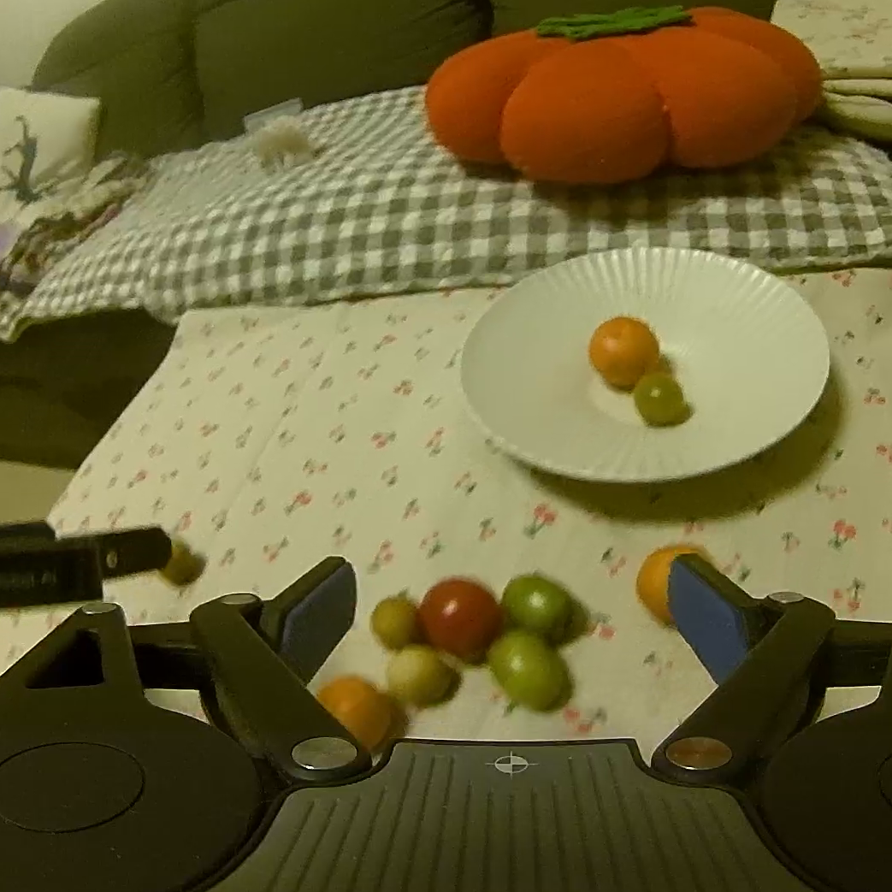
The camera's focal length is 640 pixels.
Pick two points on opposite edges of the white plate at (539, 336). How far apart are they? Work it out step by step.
Actual size ≈ 20.9 cm
Edge pixels: (459, 371), (829, 359)
Size in pixels = √((829 − 459)² + (371 − 359)²) = 370 px
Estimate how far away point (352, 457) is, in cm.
39.2
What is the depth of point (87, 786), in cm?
4.3
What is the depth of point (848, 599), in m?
0.252
